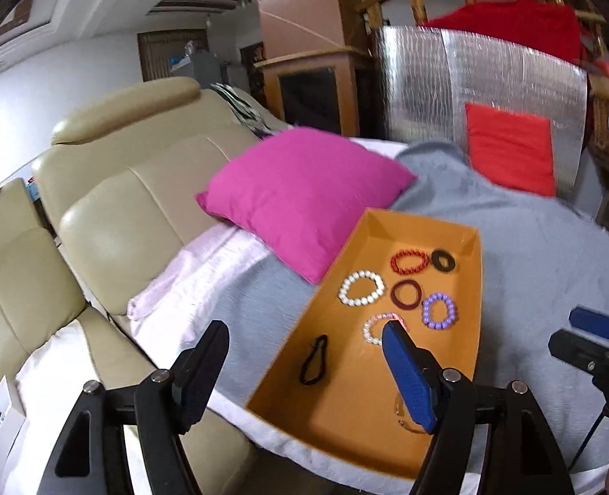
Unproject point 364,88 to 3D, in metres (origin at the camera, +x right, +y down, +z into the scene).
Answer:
(0.257, -0.692, 0.941)

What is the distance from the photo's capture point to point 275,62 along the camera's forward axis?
90.1cm

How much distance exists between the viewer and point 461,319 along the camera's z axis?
0.952ft

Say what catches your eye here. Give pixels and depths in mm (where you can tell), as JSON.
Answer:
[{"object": "orange tray", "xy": [477, 305], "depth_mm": 250}, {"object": "grey blanket", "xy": [534, 262]}, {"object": "beige sofa", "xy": [107, 204], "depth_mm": 446}]

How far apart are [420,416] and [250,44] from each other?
5.764 metres

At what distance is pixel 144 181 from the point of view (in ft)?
1.645

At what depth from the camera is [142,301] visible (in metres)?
0.432

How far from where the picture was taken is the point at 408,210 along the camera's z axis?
52.7 cm

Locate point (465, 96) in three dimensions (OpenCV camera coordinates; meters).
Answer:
(0.678, -0.646, 0.788)

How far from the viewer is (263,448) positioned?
29.9 centimetres

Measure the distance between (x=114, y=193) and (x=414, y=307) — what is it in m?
0.630

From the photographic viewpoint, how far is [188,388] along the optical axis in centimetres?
7.1

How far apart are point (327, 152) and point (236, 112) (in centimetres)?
54.2

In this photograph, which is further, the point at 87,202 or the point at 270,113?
the point at 270,113

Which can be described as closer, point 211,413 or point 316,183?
point 211,413

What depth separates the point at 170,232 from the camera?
20.15 inches

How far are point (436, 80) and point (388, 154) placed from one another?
542 mm

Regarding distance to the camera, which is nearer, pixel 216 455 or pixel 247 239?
pixel 216 455
